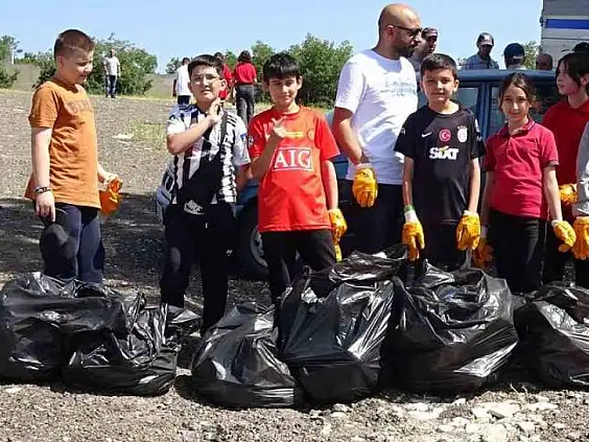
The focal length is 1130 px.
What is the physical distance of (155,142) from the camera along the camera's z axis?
17644 millimetres

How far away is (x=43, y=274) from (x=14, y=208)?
20.5 ft

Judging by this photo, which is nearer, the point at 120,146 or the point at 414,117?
the point at 414,117

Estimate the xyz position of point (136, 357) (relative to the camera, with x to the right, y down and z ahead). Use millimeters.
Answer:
(-666, 580, 4882)

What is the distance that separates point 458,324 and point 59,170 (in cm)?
203

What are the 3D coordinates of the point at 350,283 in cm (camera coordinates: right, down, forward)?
(25, 28, 504)

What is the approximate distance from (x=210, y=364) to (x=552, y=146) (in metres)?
2.02

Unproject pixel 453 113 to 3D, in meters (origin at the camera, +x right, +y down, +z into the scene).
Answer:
(0.77, -0.52, 5.41)

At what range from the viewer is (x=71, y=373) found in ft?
16.2

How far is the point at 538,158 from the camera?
5532 mm

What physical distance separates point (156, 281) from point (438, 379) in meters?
3.37

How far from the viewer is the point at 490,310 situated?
4.91m

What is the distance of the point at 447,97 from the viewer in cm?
542

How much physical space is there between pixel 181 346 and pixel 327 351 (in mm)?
806

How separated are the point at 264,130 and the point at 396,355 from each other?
1.31 meters

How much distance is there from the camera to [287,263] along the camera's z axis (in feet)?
18.2

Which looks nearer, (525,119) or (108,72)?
(525,119)

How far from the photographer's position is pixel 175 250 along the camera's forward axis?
5503mm

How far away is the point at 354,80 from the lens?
5423mm

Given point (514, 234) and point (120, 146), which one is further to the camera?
point (120, 146)

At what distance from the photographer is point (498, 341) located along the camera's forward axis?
4936 millimetres

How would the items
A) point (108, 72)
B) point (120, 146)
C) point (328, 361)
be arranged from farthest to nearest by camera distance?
point (108, 72) → point (120, 146) → point (328, 361)

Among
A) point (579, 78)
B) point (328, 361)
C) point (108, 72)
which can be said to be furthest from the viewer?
point (108, 72)
